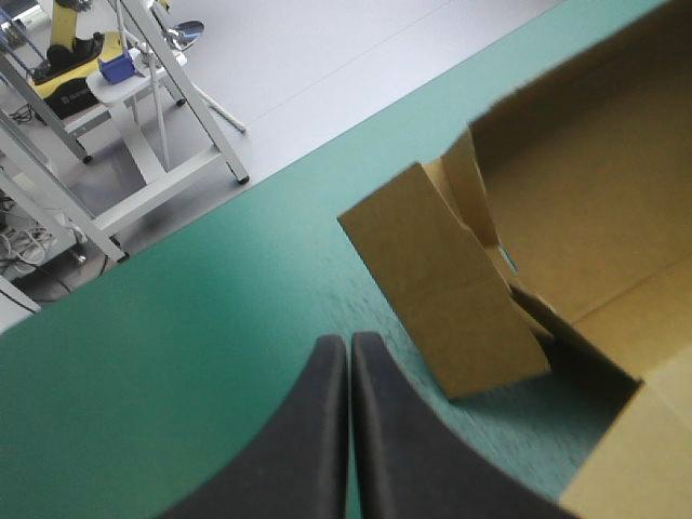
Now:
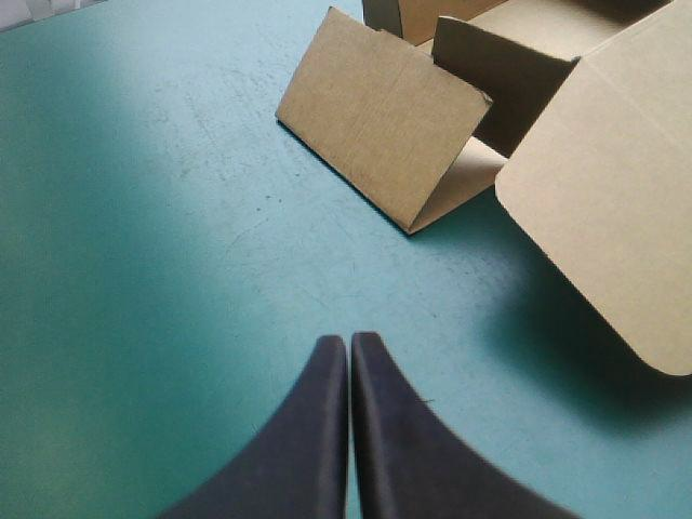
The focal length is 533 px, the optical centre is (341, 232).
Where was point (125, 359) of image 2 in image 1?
out of view
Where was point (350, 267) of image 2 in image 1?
out of view
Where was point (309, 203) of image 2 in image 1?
hidden
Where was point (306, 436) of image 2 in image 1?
on the gripper
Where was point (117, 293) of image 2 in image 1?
out of view
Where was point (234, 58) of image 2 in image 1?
[328, 281]
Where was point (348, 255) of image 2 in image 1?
out of view
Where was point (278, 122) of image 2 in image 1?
hidden
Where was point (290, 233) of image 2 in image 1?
out of view
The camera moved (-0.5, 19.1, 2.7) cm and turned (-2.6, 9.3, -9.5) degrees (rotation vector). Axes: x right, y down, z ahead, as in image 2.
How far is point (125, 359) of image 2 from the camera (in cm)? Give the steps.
Match in image 1: out of view, so can't triangulate
Depth by eye ~ 31.9 cm
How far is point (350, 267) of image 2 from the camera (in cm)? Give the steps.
Match in image 1: out of view, so can't triangulate
Depth by eye ~ 34.5 cm
